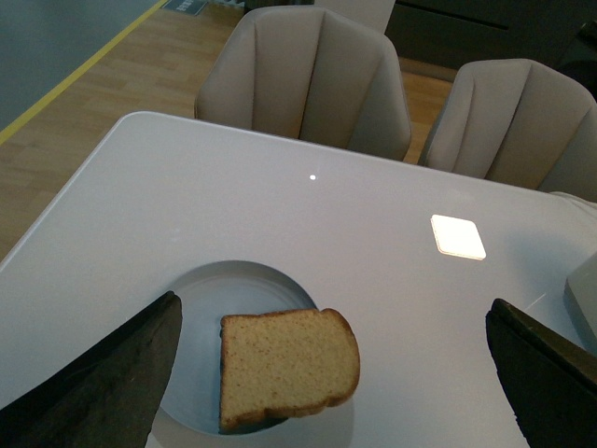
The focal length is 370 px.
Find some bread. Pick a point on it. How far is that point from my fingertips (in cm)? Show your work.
Where the fingertips would meet: pixel (330, 307), depth: about 10.2 cm
Bread: pixel (291, 363), depth: about 37.6 cm
Ahead = object depth - fingertip depth = 37.6 - 10.2 = 27.4 cm
Right of the fingertips: about -1.5 cm
Down from the fingertips: about 11.5 cm
Total distance = sqrt(ahead^2 + right^2 + down^2) = sqrt(27.4^2 + (-1.5)^2 + 11.5^2) = 29.8 cm
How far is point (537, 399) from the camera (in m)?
0.081
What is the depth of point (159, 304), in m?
0.090
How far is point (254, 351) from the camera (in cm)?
38.2
